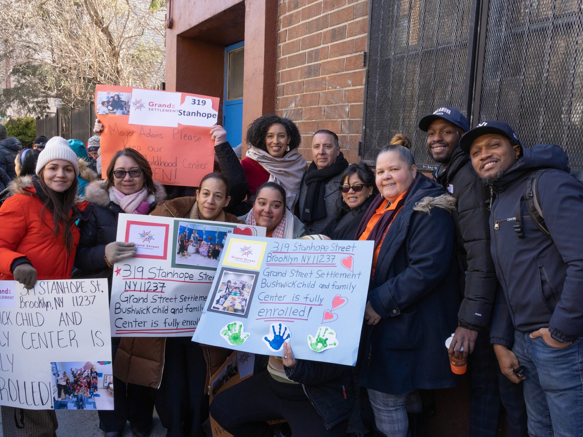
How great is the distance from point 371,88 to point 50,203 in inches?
110

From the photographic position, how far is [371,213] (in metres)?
2.76

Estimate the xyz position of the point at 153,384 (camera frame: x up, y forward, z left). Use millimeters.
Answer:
(-1064, 2908, 887)

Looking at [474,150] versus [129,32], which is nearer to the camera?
[474,150]

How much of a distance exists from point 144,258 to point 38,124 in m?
18.4

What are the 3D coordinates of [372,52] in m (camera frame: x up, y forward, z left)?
(1.50, 4.08, -0.74)

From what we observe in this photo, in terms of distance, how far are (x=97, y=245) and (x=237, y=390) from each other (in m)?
1.31

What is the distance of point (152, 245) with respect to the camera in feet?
9.00

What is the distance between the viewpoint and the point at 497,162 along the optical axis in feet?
7.21

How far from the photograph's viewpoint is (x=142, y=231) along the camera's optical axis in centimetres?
274

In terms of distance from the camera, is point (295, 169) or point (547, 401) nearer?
point (547, 401)

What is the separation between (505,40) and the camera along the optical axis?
3.04 m

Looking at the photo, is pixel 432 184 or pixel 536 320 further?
pixel 432 184

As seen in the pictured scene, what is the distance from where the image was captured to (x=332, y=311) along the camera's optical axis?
7.50 ft

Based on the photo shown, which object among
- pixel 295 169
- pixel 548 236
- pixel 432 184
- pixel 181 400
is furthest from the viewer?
pixel 295 169

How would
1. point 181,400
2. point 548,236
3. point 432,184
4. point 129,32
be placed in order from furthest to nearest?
1. point 129,32
2. point 181,400
3. point 432,184
4. point 548,236

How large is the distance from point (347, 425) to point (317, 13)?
3882mm

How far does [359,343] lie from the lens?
2.41 metres

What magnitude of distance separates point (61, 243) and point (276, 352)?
151cm

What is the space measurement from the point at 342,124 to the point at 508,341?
2.76 meters

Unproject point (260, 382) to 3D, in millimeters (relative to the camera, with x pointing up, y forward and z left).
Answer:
(-990, 2718, 188)

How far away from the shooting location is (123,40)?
14.8 metres

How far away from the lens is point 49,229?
2702mm
